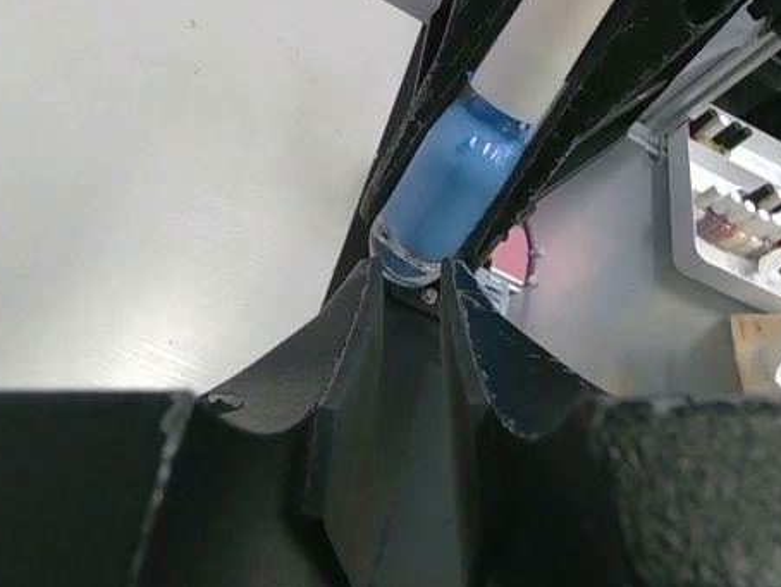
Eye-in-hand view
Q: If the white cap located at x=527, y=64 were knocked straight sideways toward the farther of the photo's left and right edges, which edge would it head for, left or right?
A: left
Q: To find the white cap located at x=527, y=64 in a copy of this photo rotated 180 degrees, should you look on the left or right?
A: left
